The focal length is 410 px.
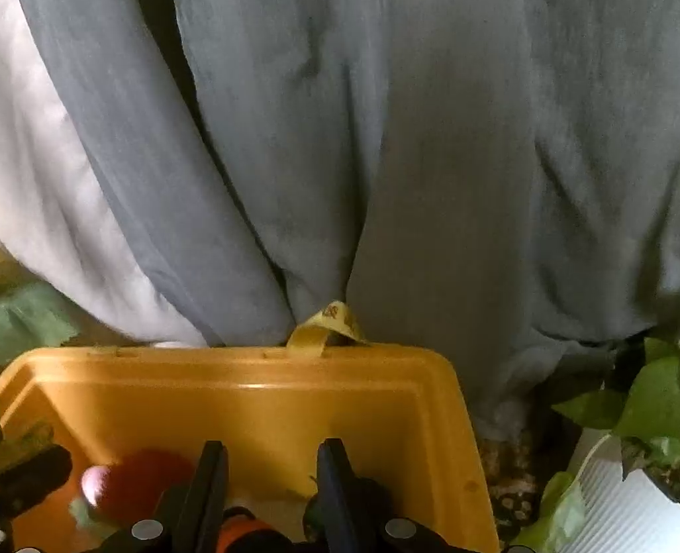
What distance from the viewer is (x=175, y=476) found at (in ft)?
0.76

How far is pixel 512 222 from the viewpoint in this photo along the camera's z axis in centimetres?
20.7

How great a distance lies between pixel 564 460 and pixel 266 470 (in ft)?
0.83

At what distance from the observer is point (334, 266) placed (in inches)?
10.64

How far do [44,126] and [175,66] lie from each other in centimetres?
16.8

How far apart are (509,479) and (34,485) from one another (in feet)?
1.09

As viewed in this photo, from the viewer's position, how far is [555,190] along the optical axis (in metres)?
0.27

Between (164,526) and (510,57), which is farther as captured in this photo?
(510,57)

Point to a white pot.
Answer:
[663, 485]

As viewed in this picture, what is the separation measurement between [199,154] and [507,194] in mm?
165

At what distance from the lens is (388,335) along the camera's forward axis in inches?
9.61

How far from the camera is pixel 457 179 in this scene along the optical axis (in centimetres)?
18.7

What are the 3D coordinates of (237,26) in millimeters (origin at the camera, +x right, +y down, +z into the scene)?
(-47, -136, 184)

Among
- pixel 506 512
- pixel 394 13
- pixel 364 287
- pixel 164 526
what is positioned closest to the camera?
pixel 164 526

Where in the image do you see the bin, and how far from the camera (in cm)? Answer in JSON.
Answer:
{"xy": [266, 393], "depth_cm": 22.7}

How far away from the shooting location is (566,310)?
321 millimetres

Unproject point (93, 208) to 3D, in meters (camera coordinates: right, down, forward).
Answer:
(-0.212, -0.068, 0.310)

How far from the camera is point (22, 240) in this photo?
252 mm

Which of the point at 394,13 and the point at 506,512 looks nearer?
the point at 394,13
